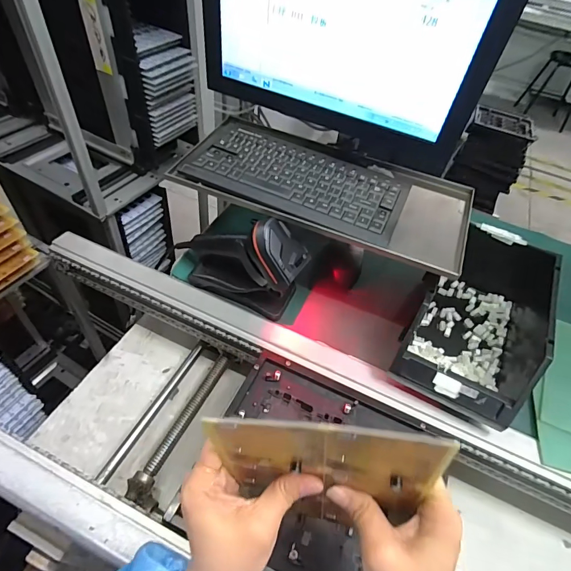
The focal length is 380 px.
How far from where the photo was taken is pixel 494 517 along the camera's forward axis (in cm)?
50.9

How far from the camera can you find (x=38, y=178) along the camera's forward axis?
76.1cm

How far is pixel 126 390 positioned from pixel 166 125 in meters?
0.486

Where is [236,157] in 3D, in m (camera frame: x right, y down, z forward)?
(-0.068, -0.178, 0.543)

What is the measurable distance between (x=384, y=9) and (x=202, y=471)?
471 mm

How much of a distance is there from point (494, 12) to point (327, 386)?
43.8 cm

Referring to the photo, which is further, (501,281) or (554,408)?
(501,281)

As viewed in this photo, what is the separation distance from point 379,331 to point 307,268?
0.156 m

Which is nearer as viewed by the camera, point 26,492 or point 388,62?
point 26,492

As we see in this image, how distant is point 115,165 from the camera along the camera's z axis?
81.9 cm

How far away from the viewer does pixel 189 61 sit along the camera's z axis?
70.2cm

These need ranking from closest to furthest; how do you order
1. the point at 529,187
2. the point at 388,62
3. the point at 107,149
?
the point at 388,62 → the point at 107,149 → the point at 529,187

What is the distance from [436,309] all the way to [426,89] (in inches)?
12.29

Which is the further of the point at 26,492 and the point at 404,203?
the point at 404,203

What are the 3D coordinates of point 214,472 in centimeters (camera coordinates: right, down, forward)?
(-5.0, 13.2, 26.4)

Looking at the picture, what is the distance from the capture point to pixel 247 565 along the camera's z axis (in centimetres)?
24.8

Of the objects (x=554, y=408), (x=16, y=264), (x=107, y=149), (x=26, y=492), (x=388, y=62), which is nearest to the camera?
(x=26, y=492)

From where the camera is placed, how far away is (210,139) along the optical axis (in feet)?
1.871

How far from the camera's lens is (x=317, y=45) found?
462 millimetres

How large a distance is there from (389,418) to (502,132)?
4.992 ft

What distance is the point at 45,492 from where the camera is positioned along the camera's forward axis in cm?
38.6

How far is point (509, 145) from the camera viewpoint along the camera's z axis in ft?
5.132

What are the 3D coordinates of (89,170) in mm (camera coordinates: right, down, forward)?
(-328, -191, 646)
